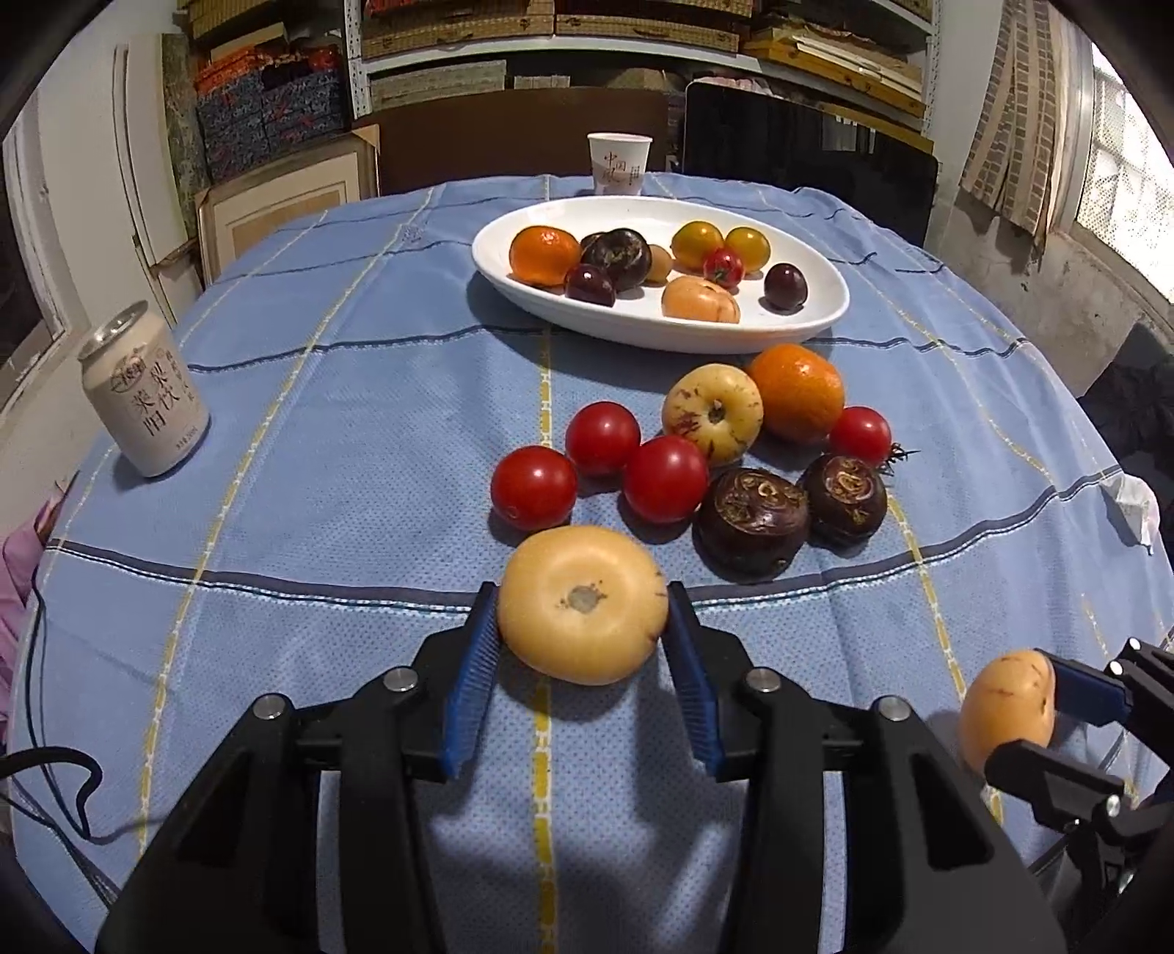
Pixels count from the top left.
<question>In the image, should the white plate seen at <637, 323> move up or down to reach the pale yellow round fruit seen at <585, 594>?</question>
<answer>Down</answer>
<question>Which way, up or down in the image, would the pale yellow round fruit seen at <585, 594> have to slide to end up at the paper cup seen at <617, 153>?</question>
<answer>Up</answer>
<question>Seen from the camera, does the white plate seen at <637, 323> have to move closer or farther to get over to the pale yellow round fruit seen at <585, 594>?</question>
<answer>Closer</answer>
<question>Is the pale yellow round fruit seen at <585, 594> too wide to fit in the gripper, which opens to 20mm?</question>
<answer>Yes</answer>
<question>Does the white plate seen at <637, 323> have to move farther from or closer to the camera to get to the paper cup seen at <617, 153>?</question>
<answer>Farther</answer>
